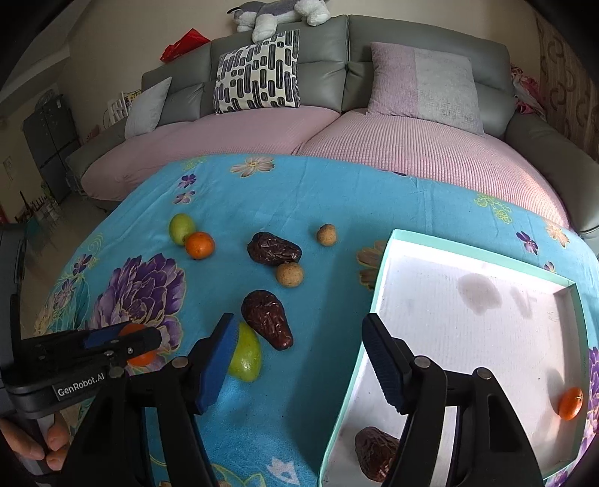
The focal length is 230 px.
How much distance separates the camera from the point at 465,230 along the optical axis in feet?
0.78

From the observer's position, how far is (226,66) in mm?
687

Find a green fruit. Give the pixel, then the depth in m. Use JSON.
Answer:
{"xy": [245, 355], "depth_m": 0.155}

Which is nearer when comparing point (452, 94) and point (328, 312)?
point (328, 312)

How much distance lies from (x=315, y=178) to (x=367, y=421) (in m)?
0.32

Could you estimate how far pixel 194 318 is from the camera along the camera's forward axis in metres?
0.20

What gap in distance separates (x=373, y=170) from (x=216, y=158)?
322 mm

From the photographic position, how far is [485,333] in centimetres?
15.2

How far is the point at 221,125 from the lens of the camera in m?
0.66

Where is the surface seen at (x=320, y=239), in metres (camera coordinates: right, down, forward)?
(0.023, -0.019, 0.244)

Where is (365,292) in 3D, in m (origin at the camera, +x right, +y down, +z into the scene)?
(0.062, 0.032, 0.207)

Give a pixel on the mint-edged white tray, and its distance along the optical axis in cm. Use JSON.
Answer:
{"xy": [392, 245], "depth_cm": 20.9}

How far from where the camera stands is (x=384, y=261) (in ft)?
0.61

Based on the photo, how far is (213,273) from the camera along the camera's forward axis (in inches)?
9.46

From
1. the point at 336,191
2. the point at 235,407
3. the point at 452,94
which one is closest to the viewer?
the point at 235,407

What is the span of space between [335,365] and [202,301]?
141mm

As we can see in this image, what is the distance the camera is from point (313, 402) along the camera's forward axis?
14.7cm

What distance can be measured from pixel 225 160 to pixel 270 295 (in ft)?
1.16

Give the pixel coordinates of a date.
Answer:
(374, 451)

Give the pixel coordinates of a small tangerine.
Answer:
[571,403]

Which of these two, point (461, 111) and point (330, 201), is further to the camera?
point (461, 111)
